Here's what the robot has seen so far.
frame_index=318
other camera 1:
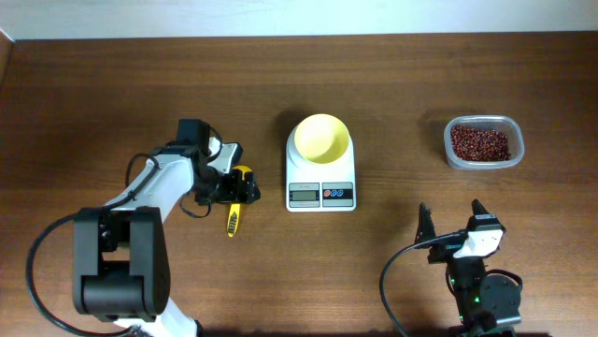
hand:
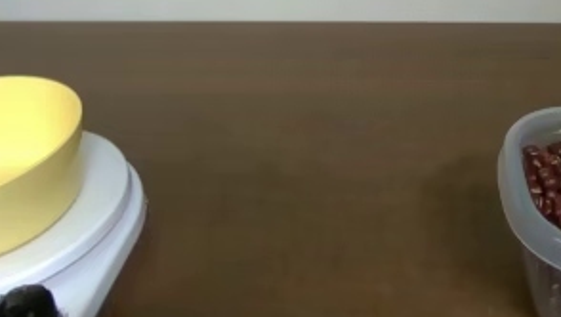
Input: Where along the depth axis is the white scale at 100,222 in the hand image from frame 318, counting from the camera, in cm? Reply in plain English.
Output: Around 33.8 centimetres.
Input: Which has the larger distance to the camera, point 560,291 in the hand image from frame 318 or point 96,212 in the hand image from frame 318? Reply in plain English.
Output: Point 96,212 in the hand image from frame 318 lies farther out.
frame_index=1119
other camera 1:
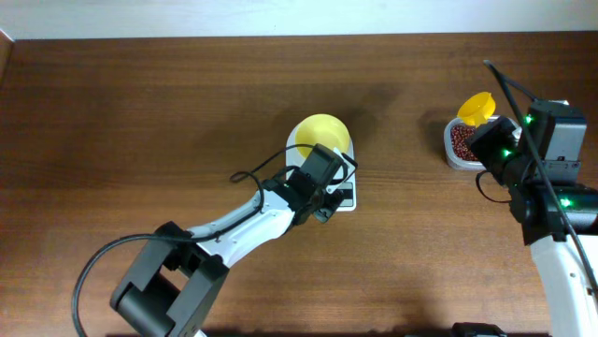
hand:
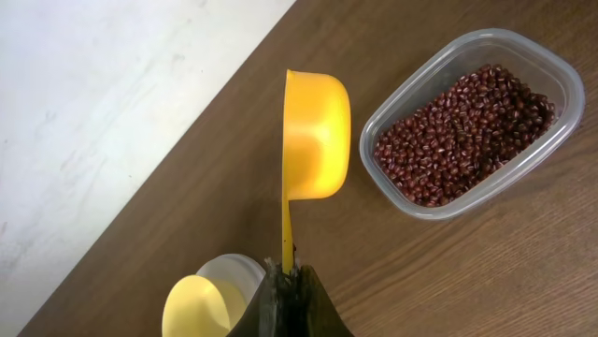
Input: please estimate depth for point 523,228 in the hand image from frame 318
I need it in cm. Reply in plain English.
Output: Around 25.1 centimetres.
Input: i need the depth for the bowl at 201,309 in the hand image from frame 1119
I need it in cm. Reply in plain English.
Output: The camera is 40.1 centimetres from the bowl at 201,309 in the hand image from frame 1119.
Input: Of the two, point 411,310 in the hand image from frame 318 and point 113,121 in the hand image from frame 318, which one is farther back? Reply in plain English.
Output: The more distant is point 113,121 in the hand image from frame 318.
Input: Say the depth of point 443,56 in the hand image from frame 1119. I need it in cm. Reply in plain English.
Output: Approximately 26.3 centimetres.
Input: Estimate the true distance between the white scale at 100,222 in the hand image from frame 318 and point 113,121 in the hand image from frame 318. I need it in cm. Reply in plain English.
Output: I'd say 17.5 centimetres.
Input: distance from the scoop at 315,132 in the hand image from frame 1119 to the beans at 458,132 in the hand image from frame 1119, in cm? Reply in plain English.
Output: About 22.0 centimetres apart.
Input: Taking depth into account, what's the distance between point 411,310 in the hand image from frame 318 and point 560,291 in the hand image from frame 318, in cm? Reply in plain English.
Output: About 7.7 centimetres.
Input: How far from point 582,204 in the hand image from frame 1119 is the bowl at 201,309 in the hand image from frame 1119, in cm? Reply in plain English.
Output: Straight line: 42.5 centimetres.
